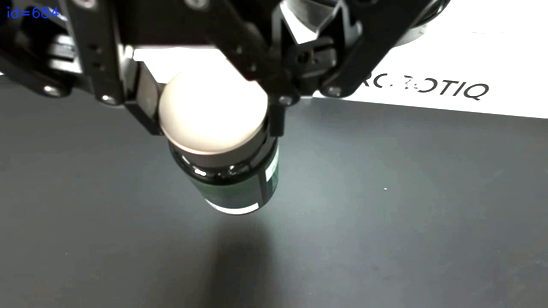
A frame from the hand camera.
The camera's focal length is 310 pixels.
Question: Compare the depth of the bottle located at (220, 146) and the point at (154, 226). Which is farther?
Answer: point at (154, 226)

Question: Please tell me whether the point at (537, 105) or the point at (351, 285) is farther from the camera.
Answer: point at (537, 105)

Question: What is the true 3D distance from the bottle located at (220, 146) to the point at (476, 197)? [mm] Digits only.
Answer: 346

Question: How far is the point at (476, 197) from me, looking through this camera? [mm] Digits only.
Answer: 368

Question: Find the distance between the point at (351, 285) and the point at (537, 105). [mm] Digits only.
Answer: 338

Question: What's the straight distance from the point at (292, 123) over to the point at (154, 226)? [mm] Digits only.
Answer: 213

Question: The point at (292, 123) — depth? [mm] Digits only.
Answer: 422

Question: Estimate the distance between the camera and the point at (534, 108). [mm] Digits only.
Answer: 411

